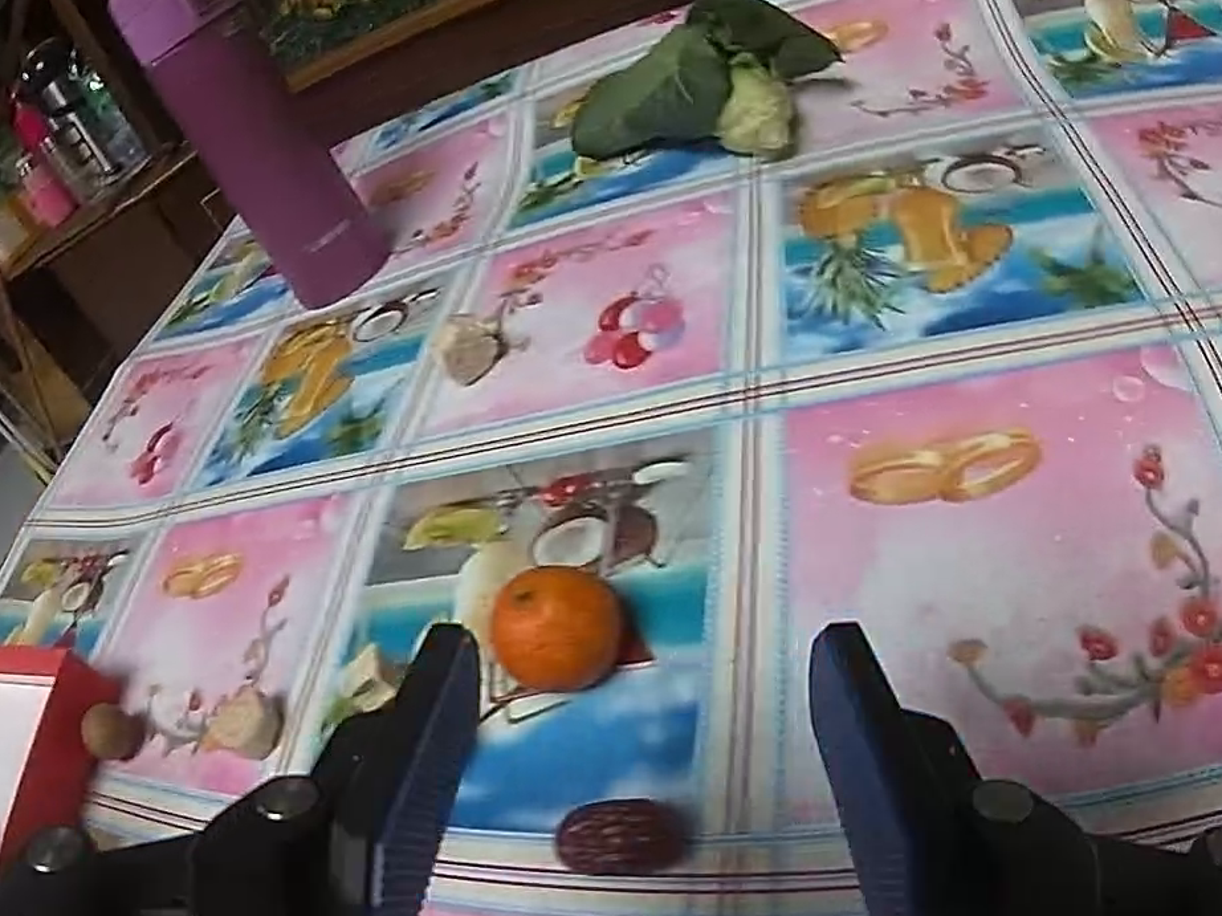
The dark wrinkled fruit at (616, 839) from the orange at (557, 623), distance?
5.4 centimetres
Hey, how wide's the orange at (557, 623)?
3.3 centimetres
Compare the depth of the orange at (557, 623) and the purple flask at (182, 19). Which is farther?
The purple flask
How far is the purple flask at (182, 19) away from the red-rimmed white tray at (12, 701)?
33.6 centimetres
